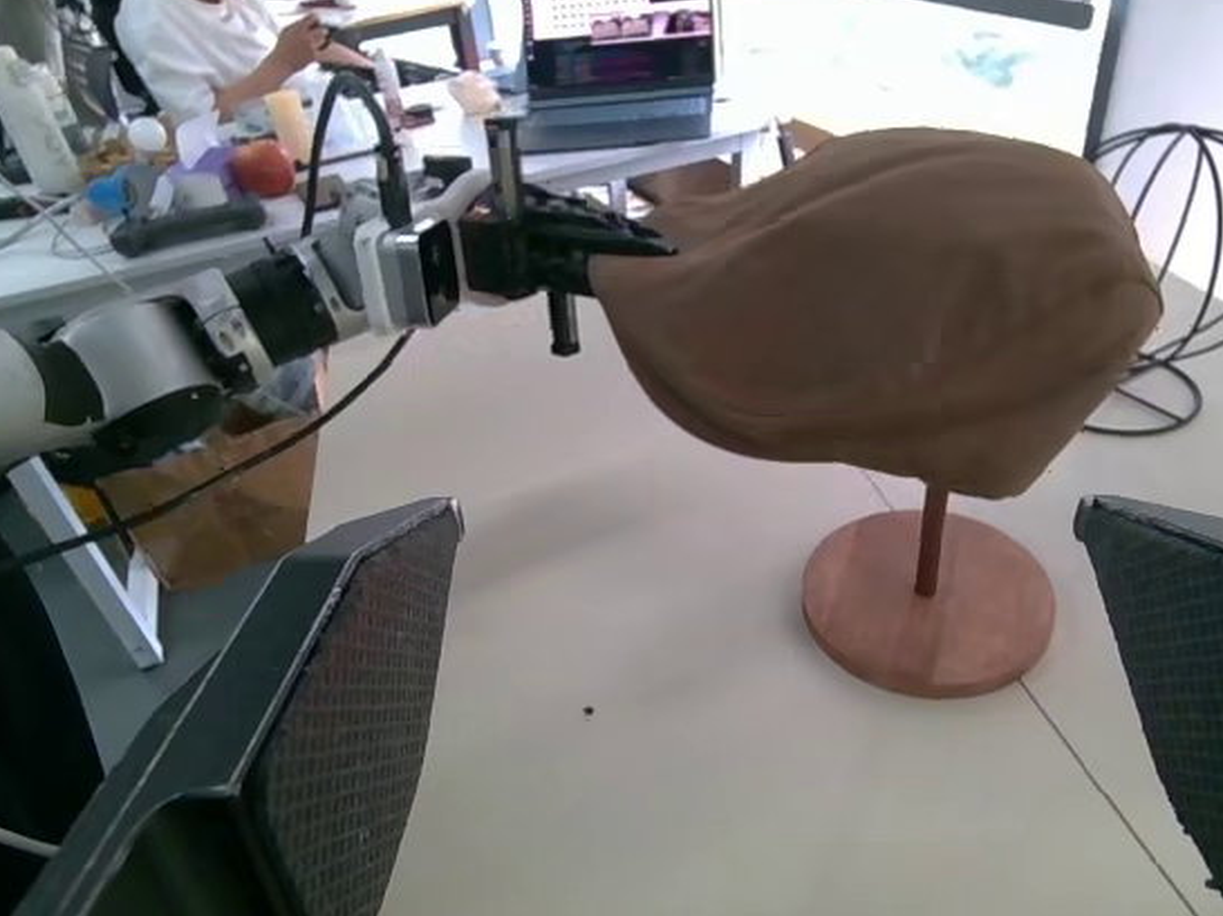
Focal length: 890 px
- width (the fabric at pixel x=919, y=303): 201 mm
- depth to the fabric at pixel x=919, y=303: 359 mm
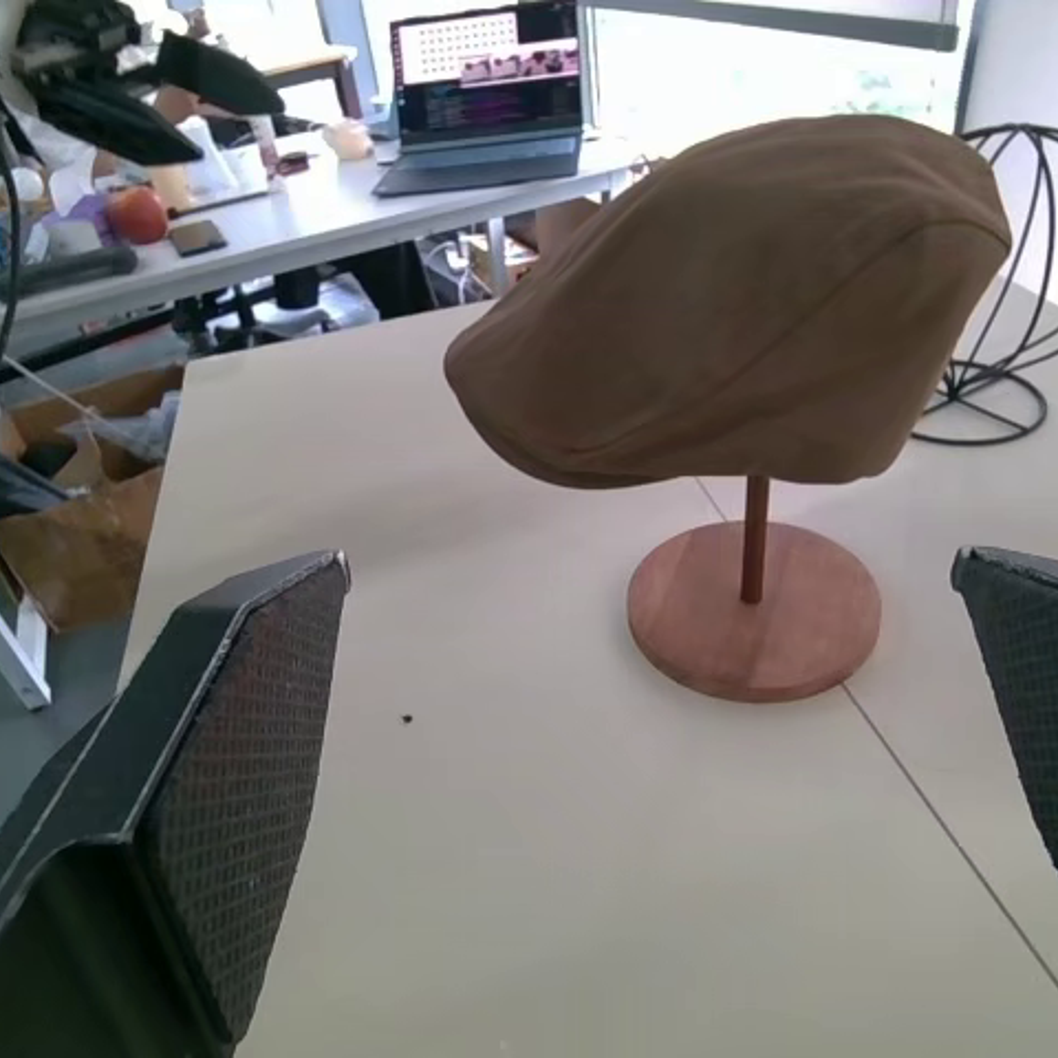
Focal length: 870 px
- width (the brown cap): 136 mm
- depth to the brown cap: 326 mm
